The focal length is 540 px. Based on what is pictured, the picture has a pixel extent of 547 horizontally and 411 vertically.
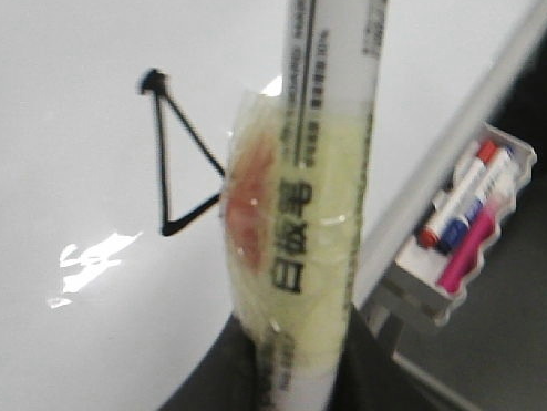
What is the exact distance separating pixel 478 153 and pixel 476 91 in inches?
8.06

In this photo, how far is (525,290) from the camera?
4.204 feet

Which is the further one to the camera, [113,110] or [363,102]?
[113,110]

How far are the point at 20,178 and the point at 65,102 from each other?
3.1 centimetres

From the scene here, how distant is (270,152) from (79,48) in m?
0.14

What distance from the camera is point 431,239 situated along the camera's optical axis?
470 millimetres

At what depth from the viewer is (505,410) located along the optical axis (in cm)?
112.1

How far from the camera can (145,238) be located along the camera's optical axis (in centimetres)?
20.3

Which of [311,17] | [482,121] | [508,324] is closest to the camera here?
[311,17]

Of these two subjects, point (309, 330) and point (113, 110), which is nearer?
point (309, 330)

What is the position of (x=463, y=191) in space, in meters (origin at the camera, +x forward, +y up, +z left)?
(0.501, 0.013, -0.176)

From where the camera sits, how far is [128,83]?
8.15 inches

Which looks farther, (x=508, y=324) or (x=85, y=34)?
(x=508, y=324)

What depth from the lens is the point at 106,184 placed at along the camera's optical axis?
197mm

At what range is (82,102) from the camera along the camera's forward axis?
0.644 ft

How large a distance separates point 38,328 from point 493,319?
4.007 ft

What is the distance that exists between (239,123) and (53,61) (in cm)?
12.1

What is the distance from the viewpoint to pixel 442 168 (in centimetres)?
30.4

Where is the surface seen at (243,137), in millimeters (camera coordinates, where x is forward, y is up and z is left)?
(96, 12, 5)

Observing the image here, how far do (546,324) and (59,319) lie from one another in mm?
1282

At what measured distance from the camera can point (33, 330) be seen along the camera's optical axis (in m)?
0.18

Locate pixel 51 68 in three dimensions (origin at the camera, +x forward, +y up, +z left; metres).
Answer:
(0.192, 0.048, 0.077)

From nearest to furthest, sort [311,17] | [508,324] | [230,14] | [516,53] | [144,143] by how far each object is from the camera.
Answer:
[311,17]
[144,143]
[230,14]
[516,53]
[508,324]
